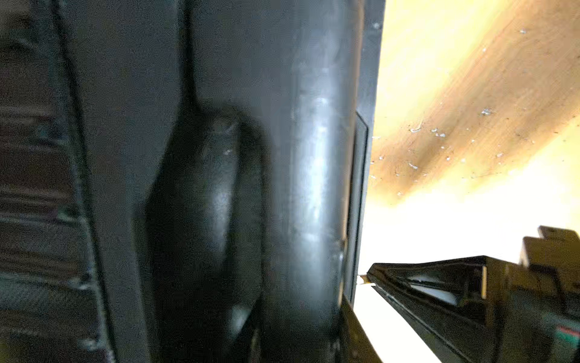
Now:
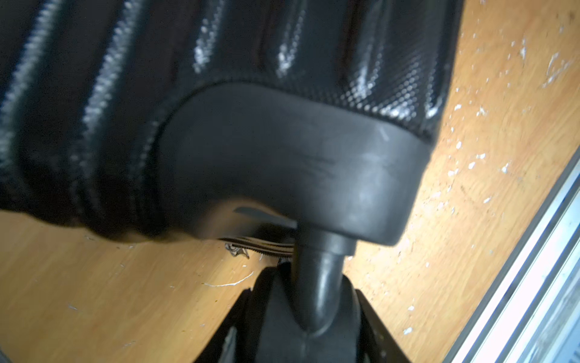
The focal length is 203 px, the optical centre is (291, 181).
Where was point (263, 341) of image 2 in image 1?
moved
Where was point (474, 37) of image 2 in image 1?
[457, 161]
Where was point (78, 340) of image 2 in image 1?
out of view
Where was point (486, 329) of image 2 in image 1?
out of view
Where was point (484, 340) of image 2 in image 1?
out of view
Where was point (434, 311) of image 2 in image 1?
out of view
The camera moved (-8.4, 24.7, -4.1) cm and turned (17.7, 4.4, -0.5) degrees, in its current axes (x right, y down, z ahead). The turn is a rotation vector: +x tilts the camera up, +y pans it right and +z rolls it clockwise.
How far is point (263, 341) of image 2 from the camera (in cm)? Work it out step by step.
Match in image 1: it moved, so can't triangulate
Depth ≈ 5.7 cm
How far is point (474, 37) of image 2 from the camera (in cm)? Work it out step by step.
Match in image 1: (457, 161)
Lens distortion: small, but non-square pixels can throw off triangulation
Depth ≈ 28.7 cm
